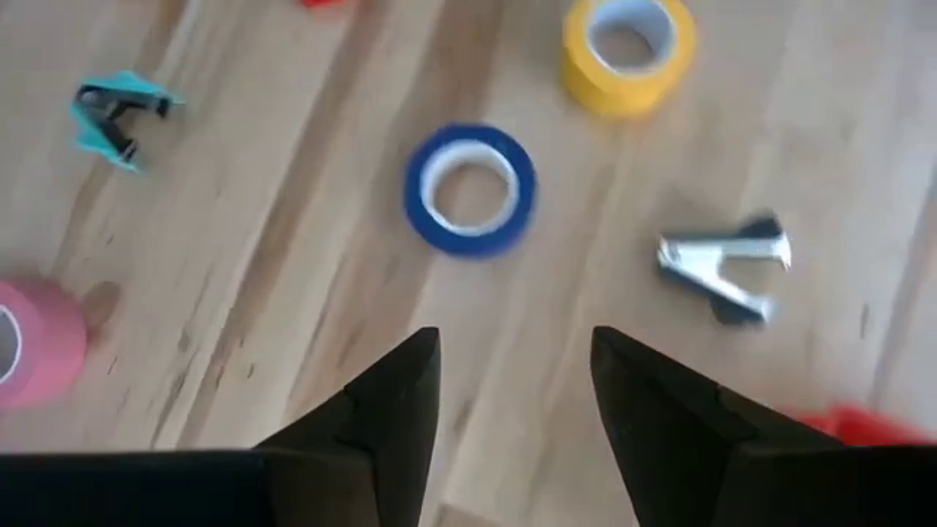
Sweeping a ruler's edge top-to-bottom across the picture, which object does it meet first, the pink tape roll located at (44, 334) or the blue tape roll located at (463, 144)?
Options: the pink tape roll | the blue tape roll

the blue tape roll

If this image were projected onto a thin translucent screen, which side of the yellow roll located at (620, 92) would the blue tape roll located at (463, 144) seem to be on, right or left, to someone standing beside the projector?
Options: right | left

left

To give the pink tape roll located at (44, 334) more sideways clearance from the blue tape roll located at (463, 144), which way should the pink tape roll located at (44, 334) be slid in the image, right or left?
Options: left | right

left

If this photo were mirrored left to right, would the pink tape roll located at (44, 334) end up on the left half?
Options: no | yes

no

